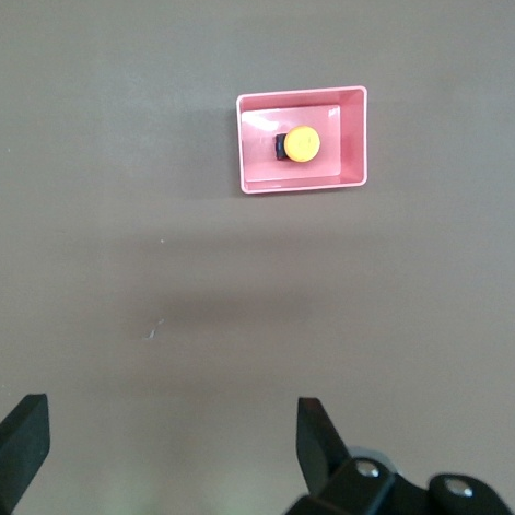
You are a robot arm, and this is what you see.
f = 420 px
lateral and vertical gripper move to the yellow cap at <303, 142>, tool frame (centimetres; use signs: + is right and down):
12.1, -14.6
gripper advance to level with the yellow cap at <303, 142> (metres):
0.317
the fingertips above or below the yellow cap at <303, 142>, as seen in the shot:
below
